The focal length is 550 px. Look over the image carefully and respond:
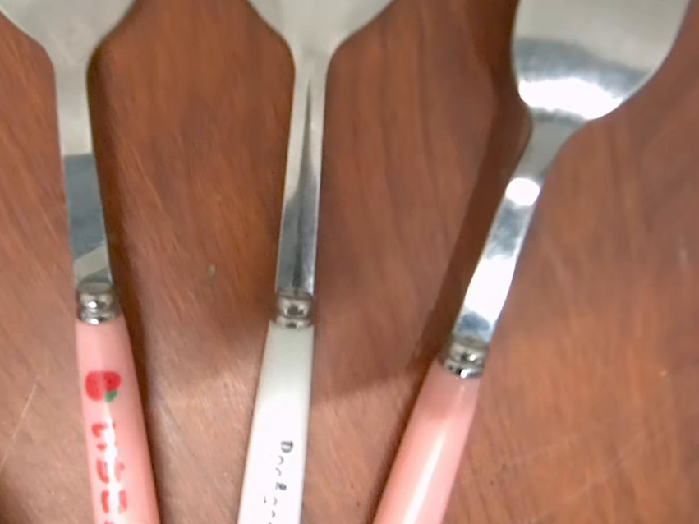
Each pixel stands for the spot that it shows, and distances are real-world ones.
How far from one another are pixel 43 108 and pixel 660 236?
0.386ft

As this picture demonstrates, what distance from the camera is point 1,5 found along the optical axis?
0.084m

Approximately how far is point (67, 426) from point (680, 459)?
137 mm

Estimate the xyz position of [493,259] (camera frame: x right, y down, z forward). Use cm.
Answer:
(2.5, 0.0, 10.8)

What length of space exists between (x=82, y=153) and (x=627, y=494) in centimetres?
13.5

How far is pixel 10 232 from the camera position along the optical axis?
0.329ft

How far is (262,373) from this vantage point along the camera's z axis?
0.110 meters

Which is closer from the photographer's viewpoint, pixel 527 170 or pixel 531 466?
pixel 527 170

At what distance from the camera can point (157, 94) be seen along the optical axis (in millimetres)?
97

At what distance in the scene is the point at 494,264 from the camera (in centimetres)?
10.8

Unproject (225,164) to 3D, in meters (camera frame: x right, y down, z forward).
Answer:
(-0.024, -0.017, 0.102)

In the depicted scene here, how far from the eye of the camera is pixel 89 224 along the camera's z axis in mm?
97

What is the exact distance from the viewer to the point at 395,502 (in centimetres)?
12.1

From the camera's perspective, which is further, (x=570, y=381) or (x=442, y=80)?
(x=570, y=381)

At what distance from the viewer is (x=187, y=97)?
9.8 cm

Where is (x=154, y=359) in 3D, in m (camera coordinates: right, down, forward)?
(-0.042, 0.019, 0.112)

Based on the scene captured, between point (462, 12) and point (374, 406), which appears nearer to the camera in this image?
point (462, 12)

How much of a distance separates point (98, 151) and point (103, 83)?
1.1 centimetres

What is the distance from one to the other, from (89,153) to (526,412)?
0.102 metres

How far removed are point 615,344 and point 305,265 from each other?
0.066 meters

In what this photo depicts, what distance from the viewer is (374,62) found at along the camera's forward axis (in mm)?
101
